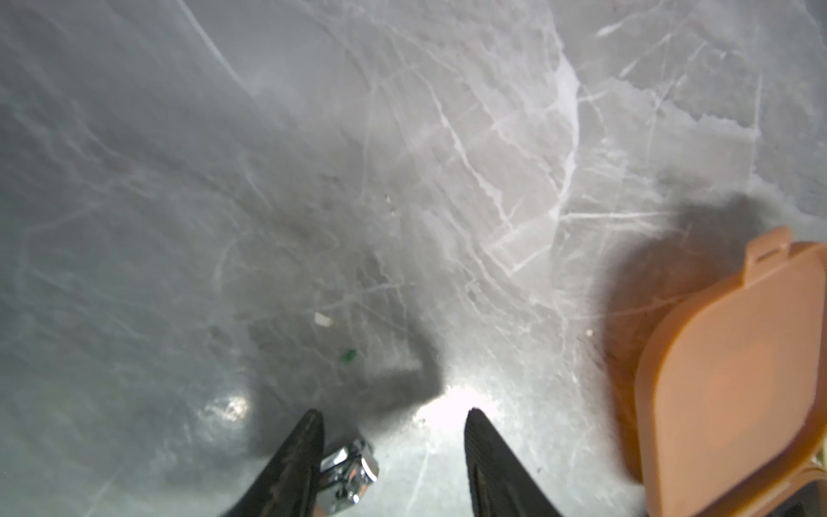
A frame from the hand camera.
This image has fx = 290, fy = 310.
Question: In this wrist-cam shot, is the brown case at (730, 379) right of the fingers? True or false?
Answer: true

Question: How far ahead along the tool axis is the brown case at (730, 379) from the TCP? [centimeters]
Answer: approx. 2.0 centimeters

